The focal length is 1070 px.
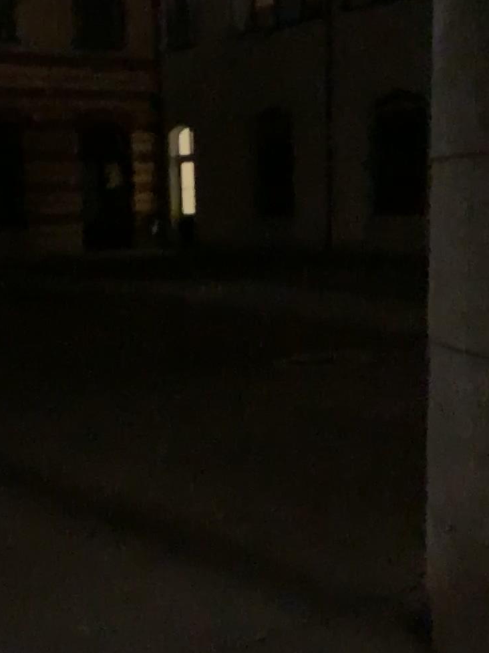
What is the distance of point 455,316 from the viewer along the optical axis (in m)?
3.04

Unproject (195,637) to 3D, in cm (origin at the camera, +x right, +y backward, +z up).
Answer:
(-16, -338, -100)

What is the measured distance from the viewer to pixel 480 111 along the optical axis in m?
2.77

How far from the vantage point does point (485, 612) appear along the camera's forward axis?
2.93m

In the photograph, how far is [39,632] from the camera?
3458 mm

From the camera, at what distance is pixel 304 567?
401 cm

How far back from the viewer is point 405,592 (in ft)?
12.4

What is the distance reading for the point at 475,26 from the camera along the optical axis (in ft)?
9.10

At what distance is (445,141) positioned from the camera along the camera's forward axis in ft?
9.73

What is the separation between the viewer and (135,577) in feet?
13.0
